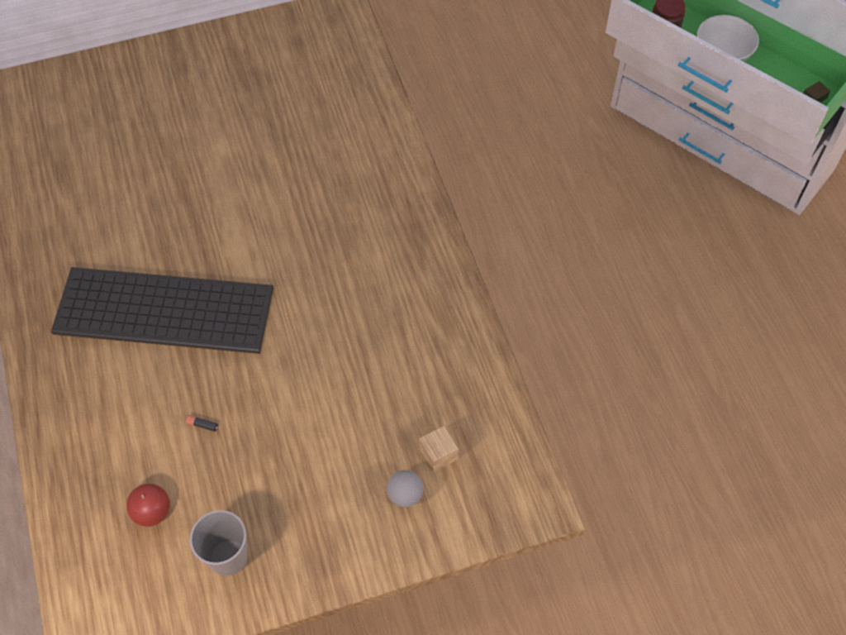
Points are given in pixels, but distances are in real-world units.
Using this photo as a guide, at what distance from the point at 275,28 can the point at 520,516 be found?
1.120 m

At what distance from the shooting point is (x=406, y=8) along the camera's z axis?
11.058ft

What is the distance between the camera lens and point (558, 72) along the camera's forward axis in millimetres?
3239

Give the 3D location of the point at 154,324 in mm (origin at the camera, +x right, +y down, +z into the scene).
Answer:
(-453, 12, 1867)

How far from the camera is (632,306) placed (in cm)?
284.2

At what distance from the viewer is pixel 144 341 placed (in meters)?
1.860

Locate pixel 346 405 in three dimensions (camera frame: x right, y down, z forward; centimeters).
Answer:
(-12.5, 14.4, 180.8)

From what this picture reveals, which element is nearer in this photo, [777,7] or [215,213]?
[215,213]

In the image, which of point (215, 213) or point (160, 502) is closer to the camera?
point (160, 502)

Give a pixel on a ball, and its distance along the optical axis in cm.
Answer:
(405, 488), 167.8 cm

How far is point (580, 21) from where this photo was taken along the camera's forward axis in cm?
333.8

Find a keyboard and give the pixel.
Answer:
(163, 310)

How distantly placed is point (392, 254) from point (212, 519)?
58.2 centimetres

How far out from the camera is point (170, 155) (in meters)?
2.067

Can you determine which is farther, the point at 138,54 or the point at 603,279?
the point at 603,279

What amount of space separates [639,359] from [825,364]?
1.514ft

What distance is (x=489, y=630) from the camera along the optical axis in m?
2.435

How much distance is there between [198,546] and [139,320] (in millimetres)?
440

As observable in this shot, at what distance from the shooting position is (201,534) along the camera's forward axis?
1.632m
